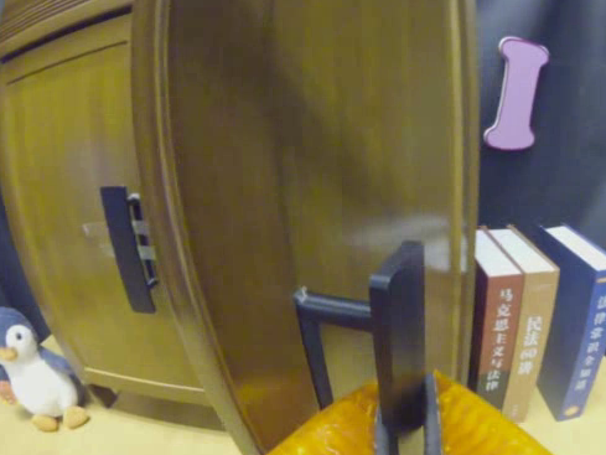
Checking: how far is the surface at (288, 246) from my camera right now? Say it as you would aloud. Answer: Six inches.
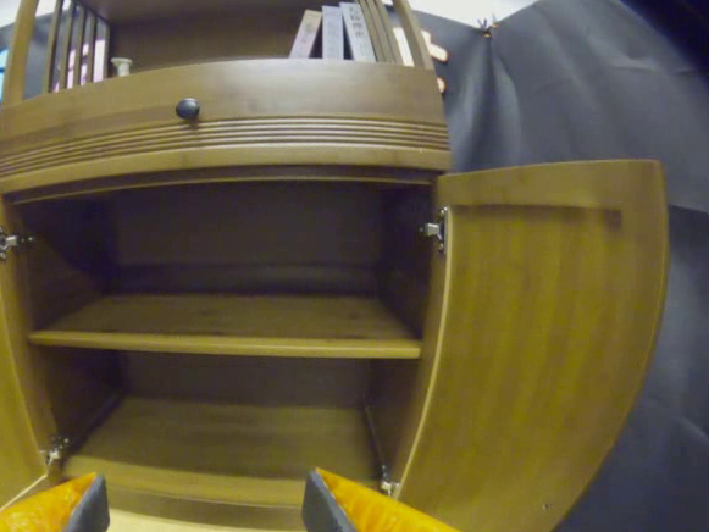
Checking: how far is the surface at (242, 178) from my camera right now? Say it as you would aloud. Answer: Sixteen inches.
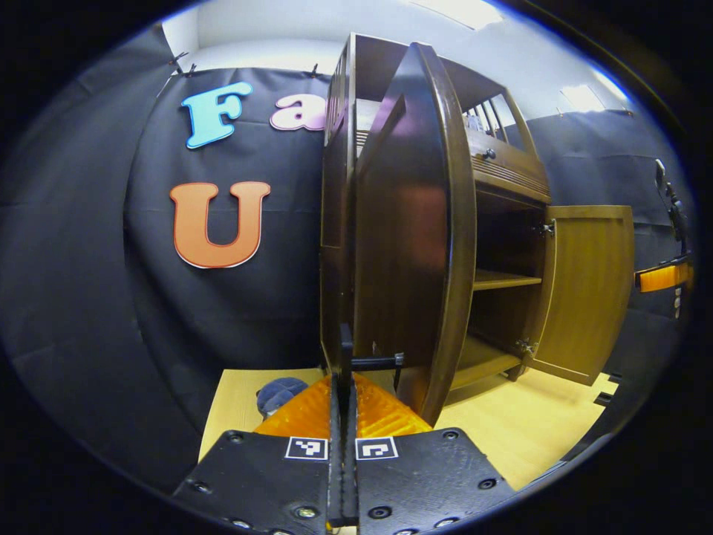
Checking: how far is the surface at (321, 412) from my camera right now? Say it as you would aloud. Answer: Three inches.
